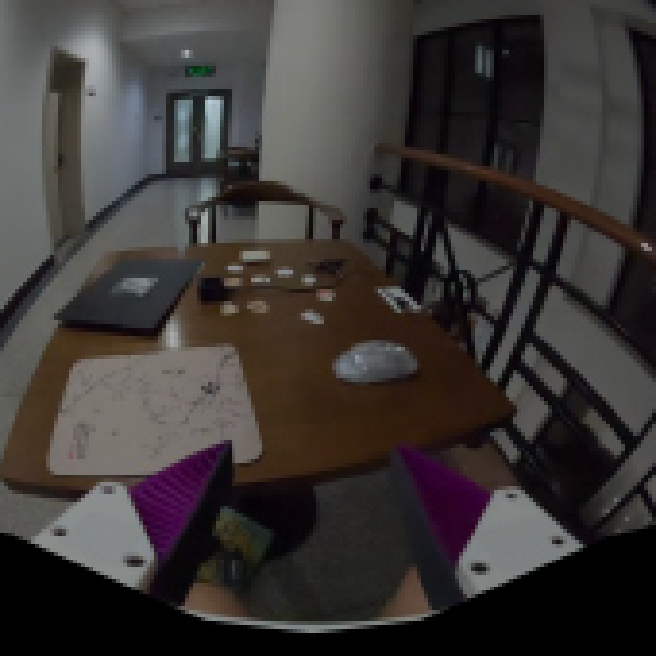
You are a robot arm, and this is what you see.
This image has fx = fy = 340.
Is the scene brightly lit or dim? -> It's dim, with the corridor and table both looking fairly dark.
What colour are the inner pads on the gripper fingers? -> The inner pads are purple.
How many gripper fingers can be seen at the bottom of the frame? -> Two gripper fingers are visible, one on each side.
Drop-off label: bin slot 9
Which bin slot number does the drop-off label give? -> The label gives bin slot 9.
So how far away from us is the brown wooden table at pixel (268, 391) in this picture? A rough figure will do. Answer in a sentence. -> Its depth is about 43 centimeters.
